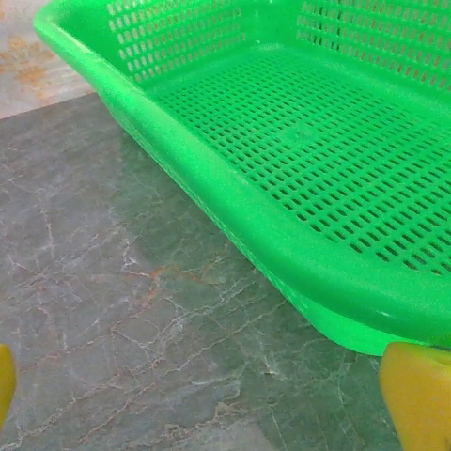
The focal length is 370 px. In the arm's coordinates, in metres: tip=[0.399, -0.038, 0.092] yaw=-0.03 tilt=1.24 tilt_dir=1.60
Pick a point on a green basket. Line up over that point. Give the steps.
Green basket: pixel (324, 126)
Where the gripper would land: (228, 442)
Gap right in the picture ≈ 0.087 m
Gap up in the picture ≈ 0.208 m
Picture right, in the arm's axes = (cos(yaw), sin(yaw)) = (cos(-0.03), sin(-0.03)) = (1.000, -0.030)
Picture up, in the arm's axes = (-sin(yaw), cos(yaw)) = (0.030, 1.000)
Move = gap right × picture right + gap up × picture up = 0.087 × (1.000, -0.030) + 0.208 × (0.030, 1.000) = (0.093, 0.205) m
Goal = tip + move = (0.399, -0.038) + (0.093, 0.205) = (0.492, 0.167) m
Length of the move = √(0.093² + 0.205²) = 0.225 m
Lined up before the move (within 0.02 m)? 0.225 ≥ 0.02, so no
